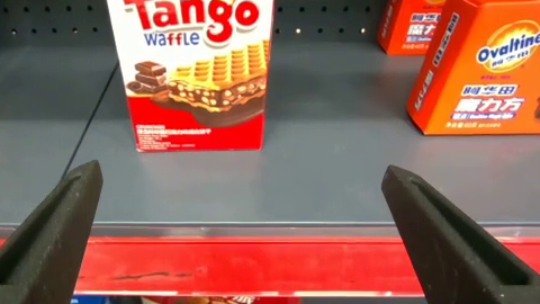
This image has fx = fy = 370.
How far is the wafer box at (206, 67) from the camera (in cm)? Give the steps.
Real size ≈ 10.1 cm
Opposite edges: (120, 67), (268, 67)
Size in the image = 268 - 120 = 148 px
Distance = focal length · real size / size in the image = 370 · 10.1 / 148 = 25.2 cm
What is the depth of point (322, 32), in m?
0.456
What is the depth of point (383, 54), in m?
0.426
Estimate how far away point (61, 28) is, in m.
0.437
